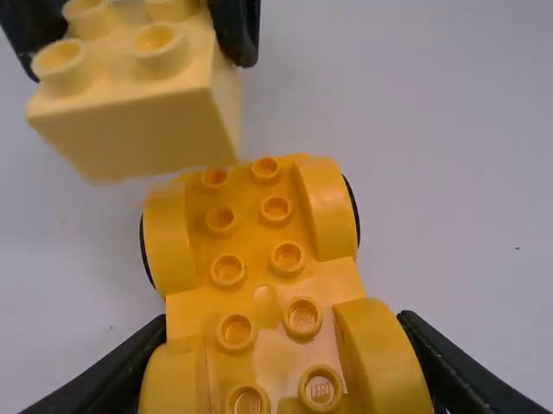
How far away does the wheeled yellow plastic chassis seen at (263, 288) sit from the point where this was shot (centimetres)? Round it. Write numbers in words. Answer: Nine centimetres.
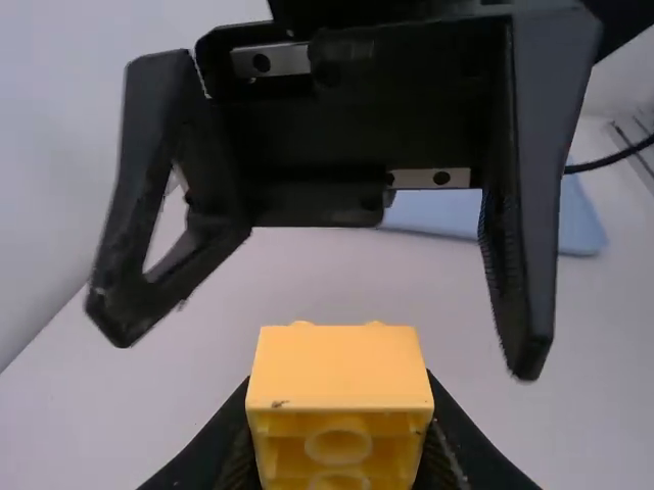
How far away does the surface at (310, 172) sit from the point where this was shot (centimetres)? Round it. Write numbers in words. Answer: Fourteen centimetres.
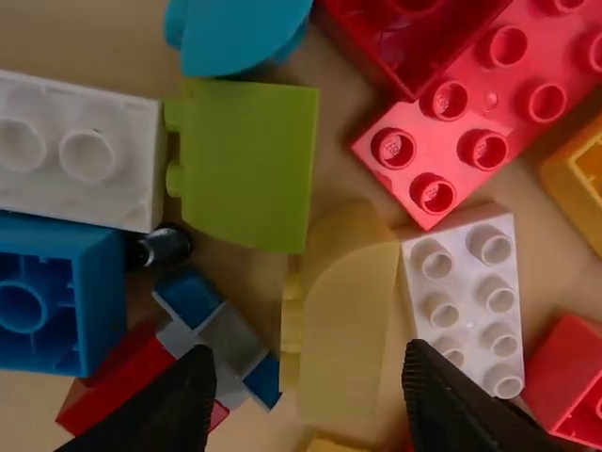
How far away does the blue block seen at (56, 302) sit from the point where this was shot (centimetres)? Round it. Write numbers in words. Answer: Eight centimetres.
